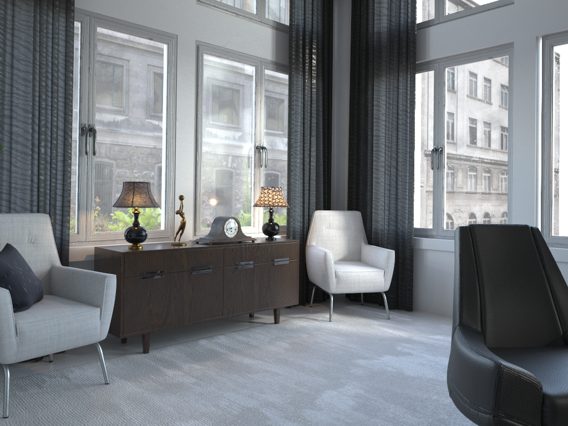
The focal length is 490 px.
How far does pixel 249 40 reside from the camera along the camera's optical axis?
4.00 meters

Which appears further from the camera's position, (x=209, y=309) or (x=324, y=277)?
(x=324, y=277)

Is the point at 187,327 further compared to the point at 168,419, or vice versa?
the point at 187,327

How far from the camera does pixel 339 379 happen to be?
2485 millimetres

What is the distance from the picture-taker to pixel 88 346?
300cm

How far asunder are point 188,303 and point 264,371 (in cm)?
71

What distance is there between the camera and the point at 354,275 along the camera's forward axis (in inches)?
147

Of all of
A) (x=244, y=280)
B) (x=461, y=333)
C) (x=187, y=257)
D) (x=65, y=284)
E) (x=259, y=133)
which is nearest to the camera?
(x=461, y=333)

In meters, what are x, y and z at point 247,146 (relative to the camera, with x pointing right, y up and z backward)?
(-0.30, 0.38, -4.01)

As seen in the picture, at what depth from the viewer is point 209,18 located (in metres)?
3.73

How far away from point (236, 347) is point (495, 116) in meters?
2.53

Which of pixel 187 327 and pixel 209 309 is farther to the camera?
pixel 187 327

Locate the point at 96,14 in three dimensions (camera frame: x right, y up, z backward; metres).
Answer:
(-1.20, 1.14, -3.14)

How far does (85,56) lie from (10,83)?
533 mm

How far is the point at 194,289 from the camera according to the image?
10.0ft

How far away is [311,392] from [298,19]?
306cm

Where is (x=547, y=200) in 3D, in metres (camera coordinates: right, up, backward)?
(1.83, -0.05, -3.42)

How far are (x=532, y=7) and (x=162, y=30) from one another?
8.59ft

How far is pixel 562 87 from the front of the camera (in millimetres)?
3386

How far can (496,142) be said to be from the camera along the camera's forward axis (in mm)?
3713

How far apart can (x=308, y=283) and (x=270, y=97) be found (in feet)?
5.40

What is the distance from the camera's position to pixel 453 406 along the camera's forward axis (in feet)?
7.19

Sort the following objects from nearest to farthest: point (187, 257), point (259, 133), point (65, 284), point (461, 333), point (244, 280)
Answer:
point (461, 333)
point (65, 284)
point (187, 257)
point (244, 280)
point (259, 133)
